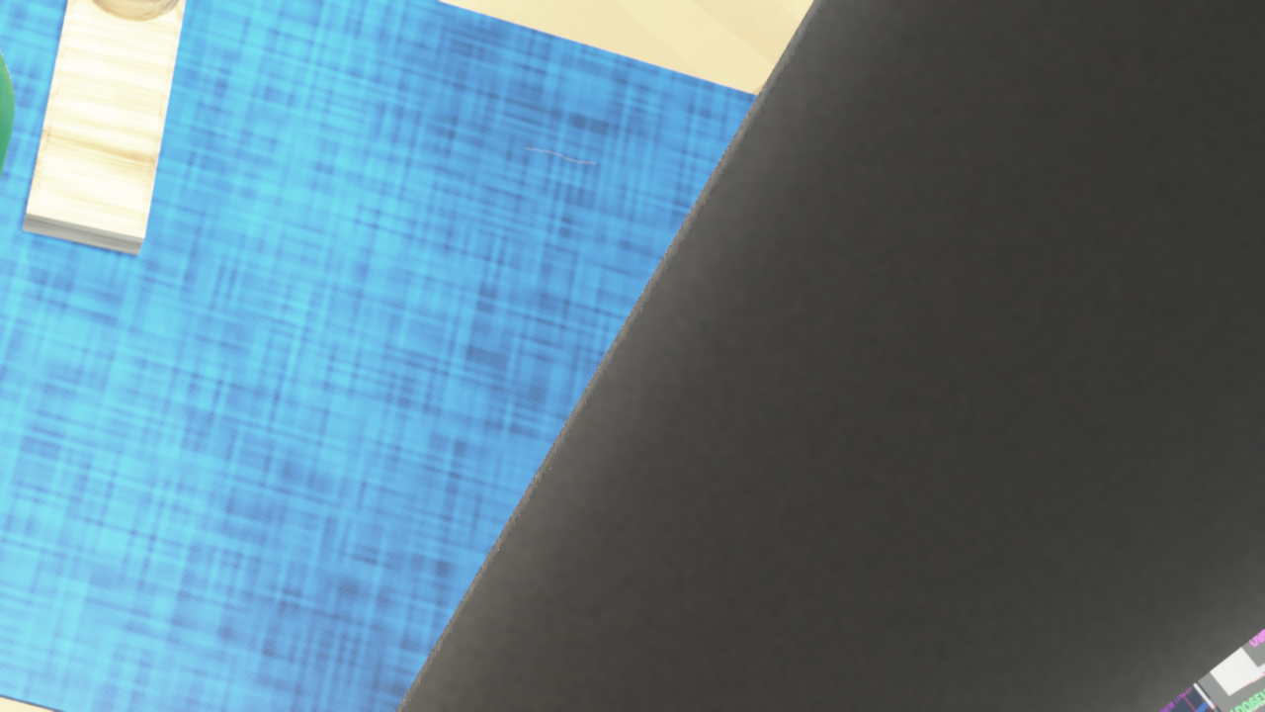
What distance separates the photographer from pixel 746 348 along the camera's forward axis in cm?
28.5

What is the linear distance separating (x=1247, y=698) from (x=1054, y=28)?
0.69 meters

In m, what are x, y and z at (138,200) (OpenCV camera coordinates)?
(-0.126, -0.040, 0.895)

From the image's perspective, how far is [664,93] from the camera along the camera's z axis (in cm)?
98.0

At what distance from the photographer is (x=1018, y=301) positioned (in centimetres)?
24.4

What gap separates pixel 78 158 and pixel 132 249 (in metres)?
0.03

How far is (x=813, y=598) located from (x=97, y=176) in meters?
0.62

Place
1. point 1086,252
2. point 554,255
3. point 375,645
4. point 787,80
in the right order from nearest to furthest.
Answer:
point 1086,252 < point 787,80 < point 375,645 < point 554,255

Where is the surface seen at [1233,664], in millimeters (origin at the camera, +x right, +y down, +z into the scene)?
(154, 79, 899)

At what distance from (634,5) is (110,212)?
18.1 cm

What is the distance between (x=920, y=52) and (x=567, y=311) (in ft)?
2.26

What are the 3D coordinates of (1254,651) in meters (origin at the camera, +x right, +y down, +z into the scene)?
(0.160, 0.076, 0.903)

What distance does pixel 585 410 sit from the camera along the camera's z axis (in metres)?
0.34

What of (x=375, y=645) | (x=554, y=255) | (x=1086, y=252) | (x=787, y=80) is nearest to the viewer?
(x=1086, y=252)

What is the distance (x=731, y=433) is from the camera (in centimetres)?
29.4

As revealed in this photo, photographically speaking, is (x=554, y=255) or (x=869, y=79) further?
(x=554, y=255)

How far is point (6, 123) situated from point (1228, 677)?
0.35 meters

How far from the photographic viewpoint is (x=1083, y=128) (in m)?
0.23

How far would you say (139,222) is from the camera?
2.925ft

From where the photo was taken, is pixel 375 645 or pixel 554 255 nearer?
pixel 375 645

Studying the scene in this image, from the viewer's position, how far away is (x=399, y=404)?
89.8cm

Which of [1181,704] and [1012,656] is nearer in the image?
[1012,656]

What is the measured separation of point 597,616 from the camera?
0.34m
